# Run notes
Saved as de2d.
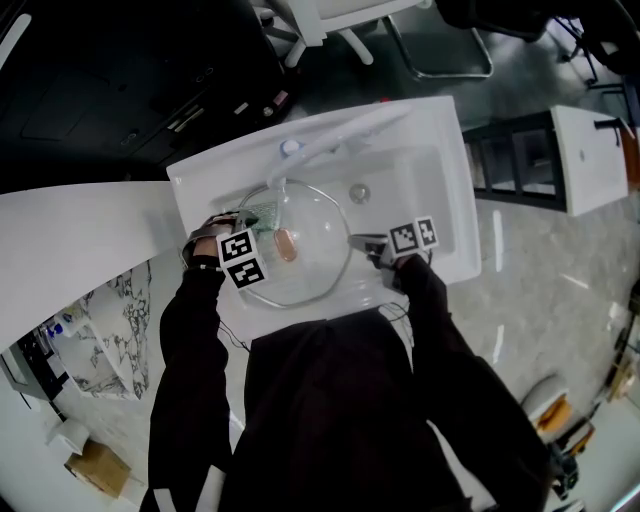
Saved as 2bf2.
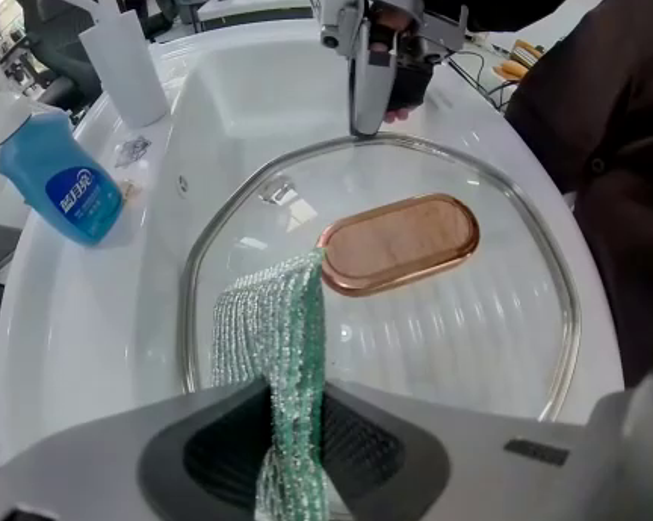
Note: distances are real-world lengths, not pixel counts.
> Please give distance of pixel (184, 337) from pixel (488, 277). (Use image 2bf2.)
Roughly 24.0 cm in a straight line.
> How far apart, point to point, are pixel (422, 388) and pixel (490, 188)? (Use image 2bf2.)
I'd say 18.4 cm.
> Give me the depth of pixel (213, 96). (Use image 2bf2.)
Its depth is about 30.6 cm.
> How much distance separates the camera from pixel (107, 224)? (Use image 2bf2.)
I'd say 12.0 cm.
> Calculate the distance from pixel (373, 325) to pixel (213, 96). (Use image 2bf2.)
It's about 41.4 cm.
